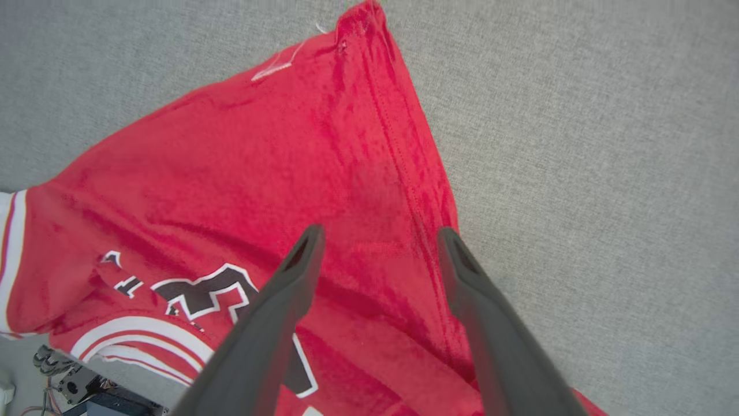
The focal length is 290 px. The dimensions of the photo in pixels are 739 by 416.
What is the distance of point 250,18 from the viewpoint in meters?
0.18

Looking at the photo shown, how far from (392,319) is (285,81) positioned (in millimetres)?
167

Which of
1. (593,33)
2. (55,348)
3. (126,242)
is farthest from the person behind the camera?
(55,348)

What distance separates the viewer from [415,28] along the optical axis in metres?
0.17

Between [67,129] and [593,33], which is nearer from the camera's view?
[593,33]

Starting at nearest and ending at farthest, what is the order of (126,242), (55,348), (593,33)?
1. (593,33)
2. (126,242)
3. (55,348)

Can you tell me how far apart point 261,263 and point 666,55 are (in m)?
0.29

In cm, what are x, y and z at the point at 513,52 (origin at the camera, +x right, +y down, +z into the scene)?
(8.9, -9.4, 17.0)

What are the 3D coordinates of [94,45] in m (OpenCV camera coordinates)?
(-0.190, -0.112, 0.187)

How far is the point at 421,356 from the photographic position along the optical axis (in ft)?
0.60

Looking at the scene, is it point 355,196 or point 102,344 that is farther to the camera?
point 102,344

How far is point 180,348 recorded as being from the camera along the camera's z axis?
200mm

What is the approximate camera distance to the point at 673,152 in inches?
6.68

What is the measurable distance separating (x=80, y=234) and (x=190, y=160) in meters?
0.10

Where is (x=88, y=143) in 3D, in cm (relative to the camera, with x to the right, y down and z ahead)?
(-19.8, -4.5, 19.3)

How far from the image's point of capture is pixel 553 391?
53 millimetres

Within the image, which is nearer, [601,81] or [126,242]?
[601,81]

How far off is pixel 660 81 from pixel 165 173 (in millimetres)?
325

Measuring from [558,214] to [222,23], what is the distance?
24.6cm

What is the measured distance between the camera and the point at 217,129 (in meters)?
0.18

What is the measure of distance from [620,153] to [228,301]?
0.863 feet

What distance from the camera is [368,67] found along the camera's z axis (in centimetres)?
17.0

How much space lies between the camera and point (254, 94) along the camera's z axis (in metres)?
0.18
